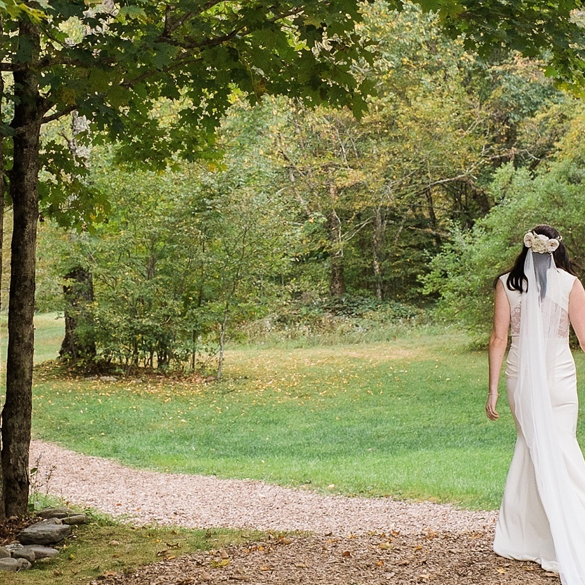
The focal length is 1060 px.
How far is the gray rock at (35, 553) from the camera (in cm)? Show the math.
Edges: (5, 548), (58, 551)
Physical size ≈ 39.6 cm
Apparent size = √((58 − 5)² + (551 − 548)²) = 53 px
Distance from the camera = focal length × physical size ÷ apparent size = 1060 × 39.6 ÷ 53 = 792.0 cm
